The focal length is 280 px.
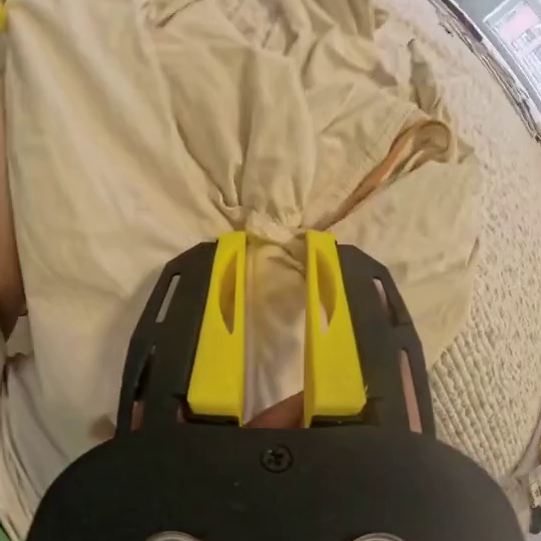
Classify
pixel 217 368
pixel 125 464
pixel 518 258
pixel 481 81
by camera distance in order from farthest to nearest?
pixel 481 81 > pixel 518 258 > pixel 217 368 > pixel 125 464

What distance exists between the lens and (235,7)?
20.8cm

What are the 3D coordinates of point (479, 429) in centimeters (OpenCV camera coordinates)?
(25.3, 20.3, 25.6)

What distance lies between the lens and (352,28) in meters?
0.239

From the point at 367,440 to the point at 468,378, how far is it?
0.942 ft

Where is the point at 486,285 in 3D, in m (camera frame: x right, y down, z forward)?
(0.238, 0.022, 0.255)

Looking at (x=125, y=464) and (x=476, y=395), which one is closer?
(x=125, y=464)

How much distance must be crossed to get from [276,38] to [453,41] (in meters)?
0.811

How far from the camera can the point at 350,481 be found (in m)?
0.044

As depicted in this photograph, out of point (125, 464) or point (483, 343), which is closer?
point (125, 464)

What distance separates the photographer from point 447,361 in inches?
9.61

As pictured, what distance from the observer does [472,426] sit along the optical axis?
25.7 centimetres

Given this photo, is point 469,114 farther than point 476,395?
Yes

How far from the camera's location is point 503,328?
26.1 cm

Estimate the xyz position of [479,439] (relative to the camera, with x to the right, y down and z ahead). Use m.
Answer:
(0.263, 0.224, 0.261)

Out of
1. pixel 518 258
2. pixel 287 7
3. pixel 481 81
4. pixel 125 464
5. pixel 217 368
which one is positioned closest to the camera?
pixel 125 464

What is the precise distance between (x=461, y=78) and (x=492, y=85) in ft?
1.195

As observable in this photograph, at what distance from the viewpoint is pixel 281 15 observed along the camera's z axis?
0.719 ft

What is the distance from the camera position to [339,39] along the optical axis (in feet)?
0.764

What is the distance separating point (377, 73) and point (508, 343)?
36.2 centimetres

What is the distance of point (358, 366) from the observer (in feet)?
0.227

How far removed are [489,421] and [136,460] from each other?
39.1 cm

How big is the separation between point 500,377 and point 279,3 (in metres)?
0.504
